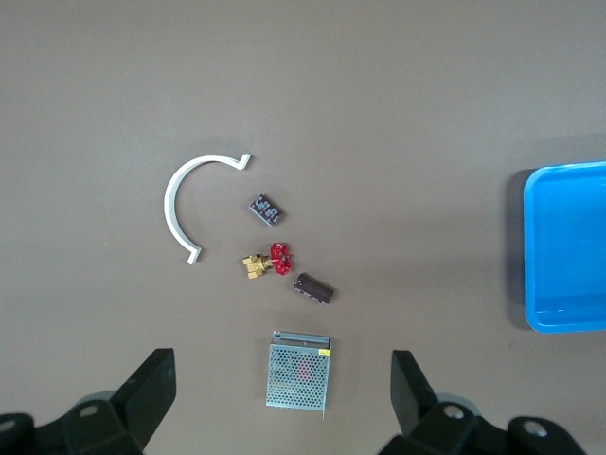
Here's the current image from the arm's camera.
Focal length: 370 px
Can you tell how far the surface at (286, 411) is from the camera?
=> approx. 64.7 cm
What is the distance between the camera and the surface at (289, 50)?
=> approx. 56.7 cm
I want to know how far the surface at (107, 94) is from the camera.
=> approx. 58.6 cm
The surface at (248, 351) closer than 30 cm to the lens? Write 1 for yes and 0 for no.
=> 0
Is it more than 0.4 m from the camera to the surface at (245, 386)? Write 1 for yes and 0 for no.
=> 1
